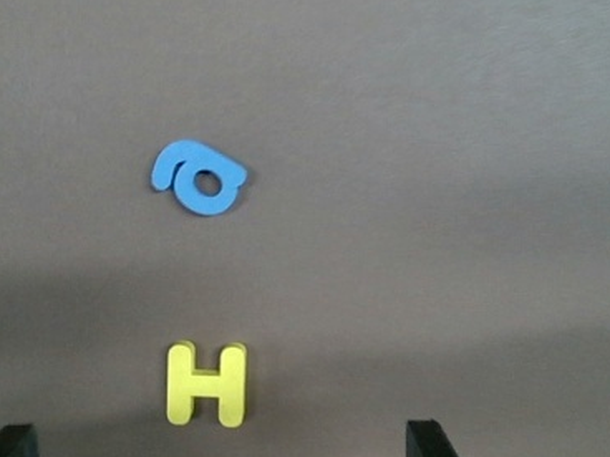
Prompt: distance from camera to pixel (x=551, y=177)?
Response: 25 cm

Prompt: What's the spatial distance between pixel (x=189, y=110) and pixel (x=435, y=0)?
Response: 10 cm

Prompt: What is the depth value of pixel (x=93, y=131)?
Response: 25 cm

Prompt: How far are pixel (x=551, y=177) and pixel (x=411, y=63) from each other?
Response: 7 cm

Prompt: Give the depth of pixel (x=518, y=323) relative to the camera.
Response: 26 cm

